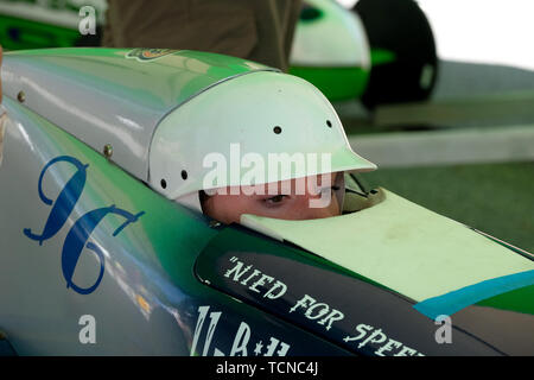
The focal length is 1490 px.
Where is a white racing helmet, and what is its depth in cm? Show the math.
Pixel: (249, 138)
Opposite edges: (150, 154), (339, 121)
Size in the image = √((339 − 150)² + (154 − 121)²) = 192 px
Physical size ≈ 25.0 cm
Depth = focal length × physical size ÷ size in the image = 1490 × 25.0 ÷ 192 = 194.0 cm
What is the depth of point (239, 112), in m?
1.932
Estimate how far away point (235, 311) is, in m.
1.809
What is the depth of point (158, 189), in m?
1.963
